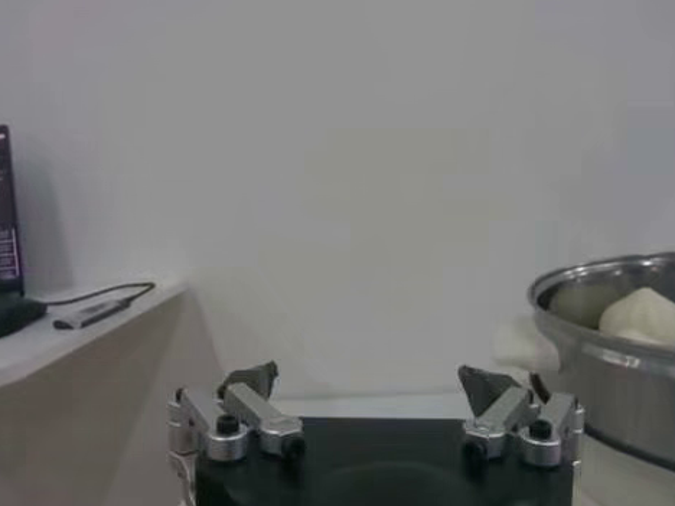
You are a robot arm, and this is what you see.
<question>Range to the bun at <645, 317>? Tell me briefly.</question>
<answer>40.9 cm, roughly.</answer>
<question>From the camera, how far is pixel <589, 420>? Tell me briefly.</question>
<answer>Roughly 29.6 cm from the viewpoint.</answer>
<question>From where this photo was taken, how far away is pixel <398, 293>? Answer in a sentence.</question>
<answer>It's 69.8 cm away.</answer>
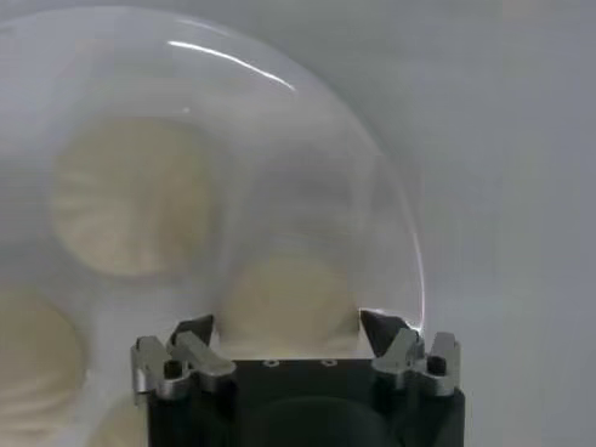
<question>Range to the neighbour at <134, 194>? Tell me briefly.</question>
<answer>20.7 cm, roughly.</answer>
<question>From the camera, how far is pixel <131, 312>? Tell me briefly.</question>
<answer>Roughly 21.2 cm from the viewpoint.</answer>
<question>From where this photo was taken, how far away is pixel <369, 69>? Answer in a sentence.</question>
<answer>It's 25.2 cm away.</answer>
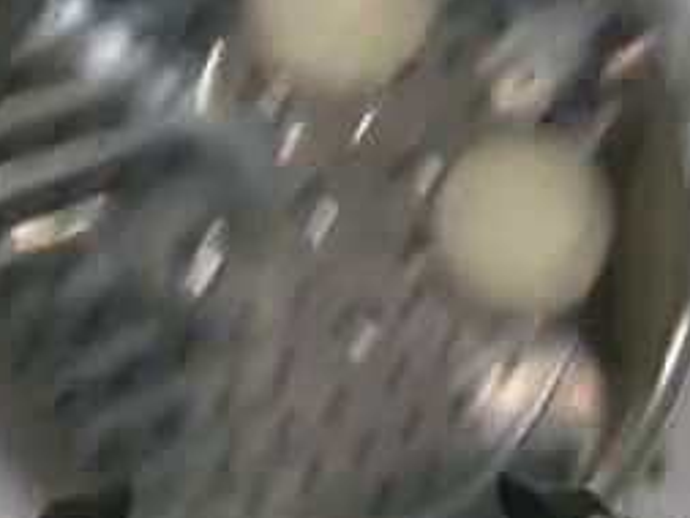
<question>Range to the steamer at <83, 184>? Tell me briefly.</question>
<answer>33.7 cm, roughly.</answer>
<question>From the camera, how far is pixel <385, 295>? Tell me briefly.</question>
<answer>Roughly 37.7 cm from the viewpoint.</answer>
<question>From where this photo was taken, how far away is pixel <388, 276>? Answer in a sentence.</question>
<answer>It's 37.7 cm away.</answer>
